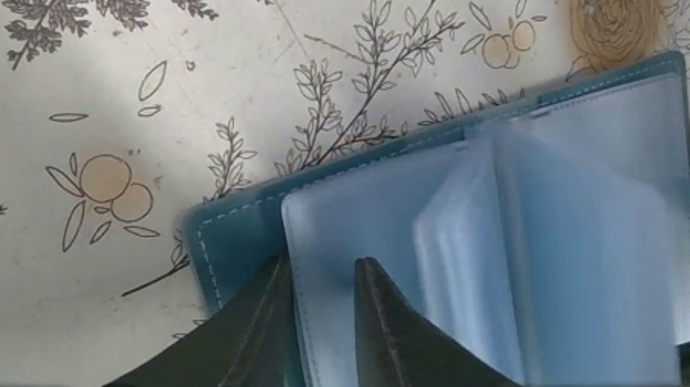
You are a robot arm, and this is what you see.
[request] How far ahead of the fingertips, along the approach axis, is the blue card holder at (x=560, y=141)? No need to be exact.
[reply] roughly 2 inches
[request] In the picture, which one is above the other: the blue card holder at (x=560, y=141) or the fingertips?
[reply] the blue card holder at (x=560, y=141)
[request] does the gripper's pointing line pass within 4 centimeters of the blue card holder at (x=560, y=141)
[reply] no
